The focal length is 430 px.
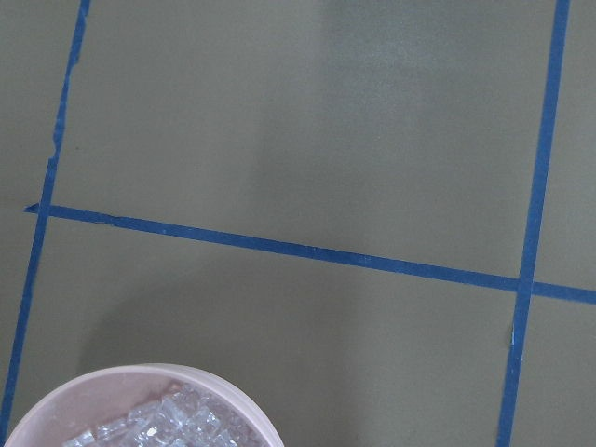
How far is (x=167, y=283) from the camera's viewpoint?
360 mm

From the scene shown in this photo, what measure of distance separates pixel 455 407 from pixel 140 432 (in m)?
0.236

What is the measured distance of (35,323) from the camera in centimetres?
37.2

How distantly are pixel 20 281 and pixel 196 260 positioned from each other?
0.162 meters

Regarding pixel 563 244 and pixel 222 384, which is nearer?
pixel 222 384

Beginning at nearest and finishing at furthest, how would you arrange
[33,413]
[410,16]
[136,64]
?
[33,413]
[410,16]
[136,64]

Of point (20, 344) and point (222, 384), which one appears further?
point (20, 344)

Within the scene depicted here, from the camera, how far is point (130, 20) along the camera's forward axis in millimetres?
381

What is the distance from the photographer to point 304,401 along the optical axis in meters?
0.340

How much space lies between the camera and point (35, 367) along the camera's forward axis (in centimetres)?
36.9

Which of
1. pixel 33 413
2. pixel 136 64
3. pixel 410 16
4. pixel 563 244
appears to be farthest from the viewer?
pixel 136 64

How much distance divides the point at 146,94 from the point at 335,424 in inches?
12.42

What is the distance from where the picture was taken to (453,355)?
330 millimetres

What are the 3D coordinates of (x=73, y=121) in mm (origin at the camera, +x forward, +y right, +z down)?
(381, -200, -89)

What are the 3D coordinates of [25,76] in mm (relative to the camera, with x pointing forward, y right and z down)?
(390, -249, -132)

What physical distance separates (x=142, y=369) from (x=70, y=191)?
196mm

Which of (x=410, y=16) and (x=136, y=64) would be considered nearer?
(x=410, y=16)

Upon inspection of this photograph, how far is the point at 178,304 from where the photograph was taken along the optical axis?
358 mm

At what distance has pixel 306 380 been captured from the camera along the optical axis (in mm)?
341

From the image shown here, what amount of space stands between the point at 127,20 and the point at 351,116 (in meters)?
0.218

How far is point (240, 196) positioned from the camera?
358 mm

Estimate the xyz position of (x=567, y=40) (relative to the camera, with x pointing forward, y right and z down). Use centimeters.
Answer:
(33.6, 21.0, -14.2)

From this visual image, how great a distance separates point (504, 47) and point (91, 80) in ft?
1.146
